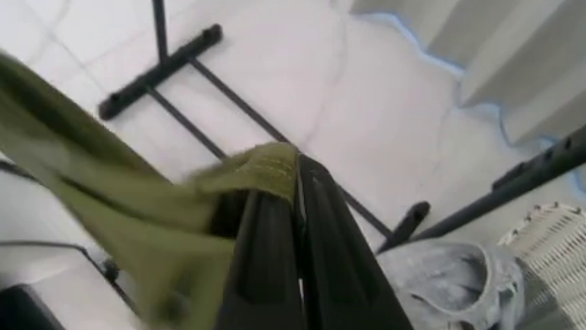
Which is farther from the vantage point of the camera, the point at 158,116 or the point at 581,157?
the point at 158,116

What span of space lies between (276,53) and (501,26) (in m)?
0.58

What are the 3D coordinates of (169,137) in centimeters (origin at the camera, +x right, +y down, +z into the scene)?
(-30.8, -6.9, 105.6)

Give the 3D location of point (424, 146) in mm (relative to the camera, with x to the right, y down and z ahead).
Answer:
(348, -49, 1216)

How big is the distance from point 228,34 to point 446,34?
1.998 feet

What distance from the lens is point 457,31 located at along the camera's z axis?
125.1 cm

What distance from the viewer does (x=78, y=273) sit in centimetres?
65.5

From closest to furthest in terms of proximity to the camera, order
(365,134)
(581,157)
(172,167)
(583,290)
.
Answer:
(581,157)
(583,290)
(172,167)
(365,134)

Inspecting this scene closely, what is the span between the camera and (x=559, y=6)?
0.98 metres

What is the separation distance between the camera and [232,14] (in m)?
1.26

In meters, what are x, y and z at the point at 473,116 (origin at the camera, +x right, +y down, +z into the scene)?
(0.506, -0.136, 1.296)

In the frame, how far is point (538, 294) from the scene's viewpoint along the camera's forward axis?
77.7cm

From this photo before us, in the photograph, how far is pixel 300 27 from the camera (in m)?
1.30

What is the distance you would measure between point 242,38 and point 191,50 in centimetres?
16.7

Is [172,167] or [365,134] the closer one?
[172,167]

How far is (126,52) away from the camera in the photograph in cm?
113.2

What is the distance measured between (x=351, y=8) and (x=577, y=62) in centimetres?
60.6

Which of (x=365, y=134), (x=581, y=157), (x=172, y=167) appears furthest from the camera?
(x=365, y=134)

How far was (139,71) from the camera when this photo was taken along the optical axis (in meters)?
1.12

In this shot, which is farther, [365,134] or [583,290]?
[365,134]

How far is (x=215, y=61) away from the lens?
46.49 inches

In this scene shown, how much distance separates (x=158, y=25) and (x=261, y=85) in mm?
329

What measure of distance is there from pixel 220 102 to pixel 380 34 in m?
0.55
